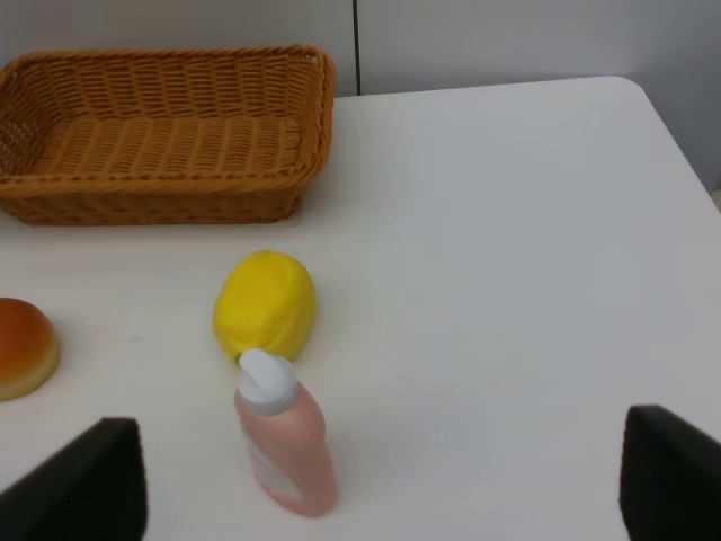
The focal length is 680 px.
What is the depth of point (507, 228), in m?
0.553
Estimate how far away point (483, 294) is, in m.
0.507
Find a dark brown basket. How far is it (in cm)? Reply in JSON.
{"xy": [206, 135], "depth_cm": 64.6}
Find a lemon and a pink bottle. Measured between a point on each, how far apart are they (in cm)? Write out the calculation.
Lemon: at (266, 299), depth ≈ 44.0 cm
Pink bottle: at (282, 417), depth ≈ 33.0 cm
Difference across the image ≈ 5.7 cm
Depth difference = 44.0 - 33.0 = 11.0 cm
Straight-line distance = √(difference across the image² + depth difference²) = √(5.7² + 11.0²) = 12.4 cm
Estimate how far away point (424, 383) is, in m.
0.457
